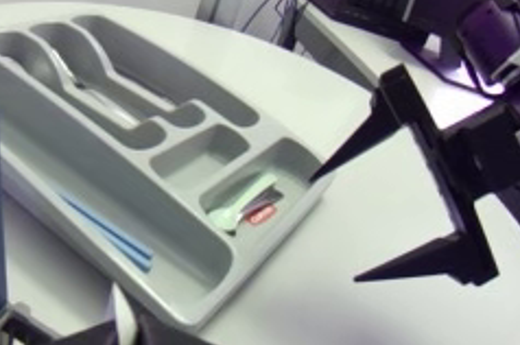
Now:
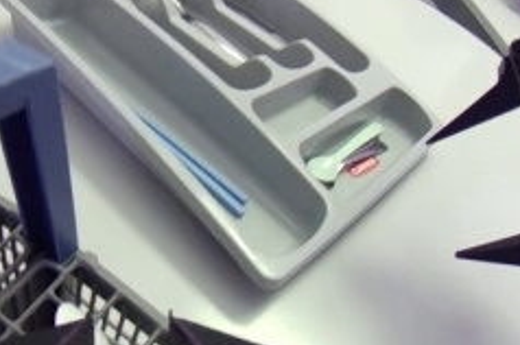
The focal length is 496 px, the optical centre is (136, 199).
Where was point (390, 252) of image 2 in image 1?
[297, 289]
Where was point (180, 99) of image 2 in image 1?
[79, 163]
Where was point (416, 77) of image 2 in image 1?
[304, 127]
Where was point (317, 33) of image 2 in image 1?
[207, 93]
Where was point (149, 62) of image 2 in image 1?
[47, 129]
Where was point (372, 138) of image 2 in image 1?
[267, 188]
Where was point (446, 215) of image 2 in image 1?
[347, 251]
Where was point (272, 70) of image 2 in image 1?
[166, 130]
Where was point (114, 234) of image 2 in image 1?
[27, 297]
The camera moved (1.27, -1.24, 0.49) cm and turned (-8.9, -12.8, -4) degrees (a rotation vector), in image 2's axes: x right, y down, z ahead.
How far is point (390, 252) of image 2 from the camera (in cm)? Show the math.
In image 1: (297, 289)
Lens distortion: too large to triangulate
Estimated depth ≈ 35.0 cm
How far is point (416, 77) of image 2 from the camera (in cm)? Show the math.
In image 1: (304, 127)
Lens distortion: too large to triangulate
Estimated depth ≈ 52.4 cm
